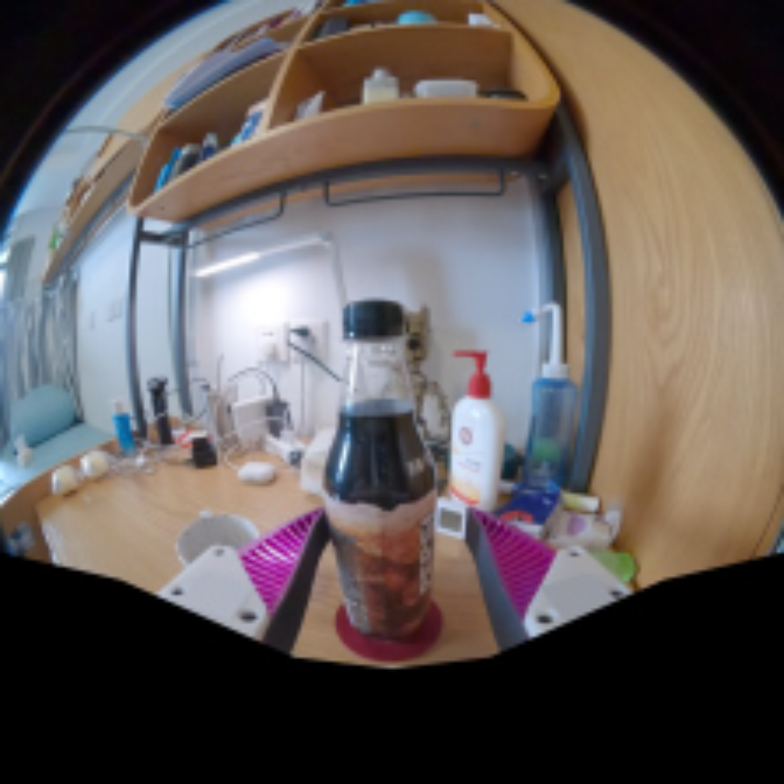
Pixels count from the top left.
* **point-to-point distance the red nozzle at (481, 383)–the bottle at (379, 474):** 23.6 centimetres.
* **the red nozzle at (481, 383) or the magenta disc at (376, 649) farther away:** The red nozzle.
* **the bottle at (379, 474) width (real):** 5.1 centimetres.
